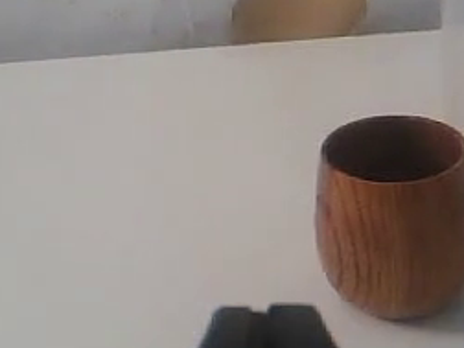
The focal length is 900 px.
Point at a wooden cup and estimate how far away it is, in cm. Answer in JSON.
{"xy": [396, 223], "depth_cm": 38.8}
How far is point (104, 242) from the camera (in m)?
0.502
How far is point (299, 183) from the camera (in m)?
0.545
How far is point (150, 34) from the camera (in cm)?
80.6
